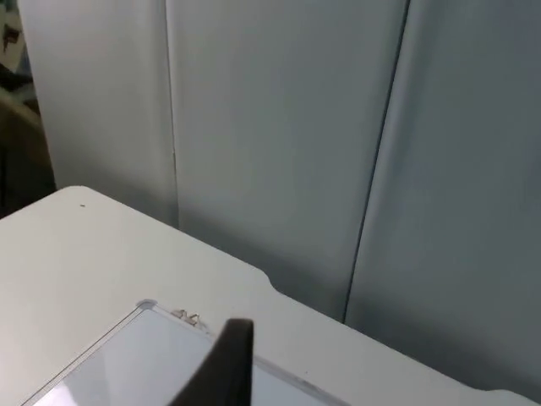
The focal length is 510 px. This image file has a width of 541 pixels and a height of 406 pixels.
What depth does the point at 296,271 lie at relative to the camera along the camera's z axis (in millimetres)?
918

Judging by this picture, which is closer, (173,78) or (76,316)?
(76,316)

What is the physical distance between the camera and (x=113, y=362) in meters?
0.72

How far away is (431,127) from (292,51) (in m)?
0.21

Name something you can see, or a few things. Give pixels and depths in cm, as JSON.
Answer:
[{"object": "grey partition wall", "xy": [279, 144], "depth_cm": 79.9}, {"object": "whiteboard", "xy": [128, 356], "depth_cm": 72.9}]

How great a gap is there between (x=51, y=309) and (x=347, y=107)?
21.03 inches

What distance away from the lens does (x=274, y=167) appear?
829 millimetres

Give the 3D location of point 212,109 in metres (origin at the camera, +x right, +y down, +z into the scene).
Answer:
(-0.094, -0.178, 0.843)

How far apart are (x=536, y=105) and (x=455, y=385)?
40.1 centimetres

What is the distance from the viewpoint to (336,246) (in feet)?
2.73

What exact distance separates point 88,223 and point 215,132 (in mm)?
316

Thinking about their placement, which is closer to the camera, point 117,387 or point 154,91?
point 117,387

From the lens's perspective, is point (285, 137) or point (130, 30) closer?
point (285, 137)

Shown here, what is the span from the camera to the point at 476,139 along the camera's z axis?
2.042ft

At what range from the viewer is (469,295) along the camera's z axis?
2.411ft

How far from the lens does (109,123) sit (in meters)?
1.01

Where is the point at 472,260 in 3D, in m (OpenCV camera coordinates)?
(0.274, 0.057, 0.704)

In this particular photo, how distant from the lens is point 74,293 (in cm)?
82.7
